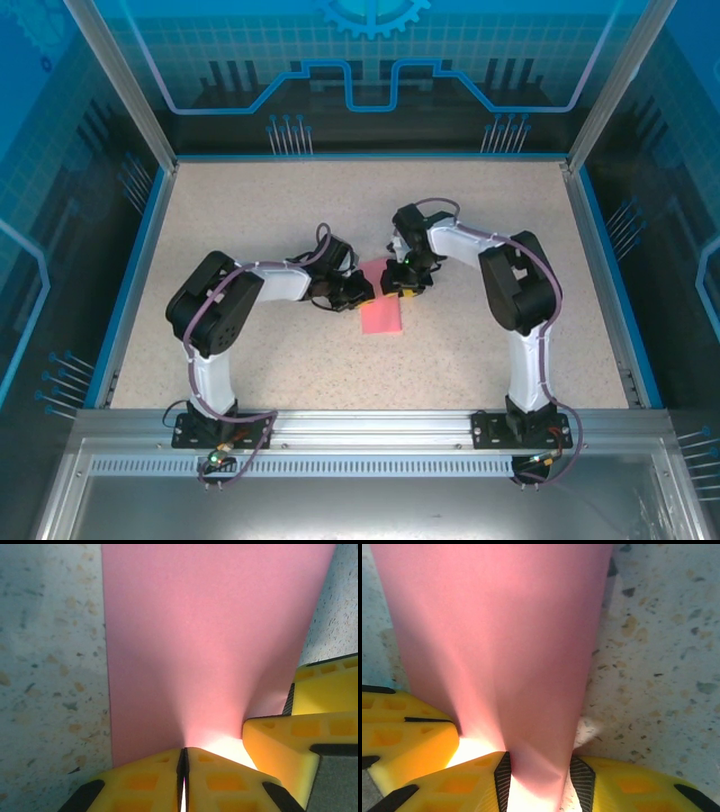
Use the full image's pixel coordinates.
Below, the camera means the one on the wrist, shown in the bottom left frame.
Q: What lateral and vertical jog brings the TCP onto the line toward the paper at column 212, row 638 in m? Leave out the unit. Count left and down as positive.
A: (-0.011, -0.050)
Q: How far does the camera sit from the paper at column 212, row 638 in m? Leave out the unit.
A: 0.077
